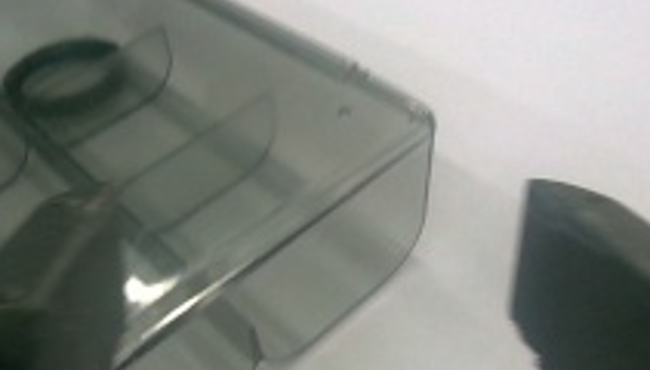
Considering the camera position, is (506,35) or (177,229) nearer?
(177,229)

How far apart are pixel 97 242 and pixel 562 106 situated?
185 millimetres

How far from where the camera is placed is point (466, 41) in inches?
10.32

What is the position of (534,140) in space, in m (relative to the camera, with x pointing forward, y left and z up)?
(0.220, -0.066, 0.014)

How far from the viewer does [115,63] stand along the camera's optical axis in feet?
0.809

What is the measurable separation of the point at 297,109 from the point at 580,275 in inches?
4.91

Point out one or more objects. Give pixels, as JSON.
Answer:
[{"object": "box", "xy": [87, 158]}]

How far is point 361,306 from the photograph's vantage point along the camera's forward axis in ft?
0.582

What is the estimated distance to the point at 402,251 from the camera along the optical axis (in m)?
0.182

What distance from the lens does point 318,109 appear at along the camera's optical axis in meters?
0.190

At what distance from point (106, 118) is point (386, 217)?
0.402 feet

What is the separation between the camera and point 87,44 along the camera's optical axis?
26.2cm

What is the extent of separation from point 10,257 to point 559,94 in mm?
201

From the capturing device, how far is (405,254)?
0.605ft

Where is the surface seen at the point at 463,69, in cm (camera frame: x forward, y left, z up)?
(25.0, -4.9, 4.1)

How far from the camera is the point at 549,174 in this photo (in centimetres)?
21.0

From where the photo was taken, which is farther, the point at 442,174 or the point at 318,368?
the point at 442,174

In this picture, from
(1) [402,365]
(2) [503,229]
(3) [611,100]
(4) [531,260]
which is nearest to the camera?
(4) [531,260]
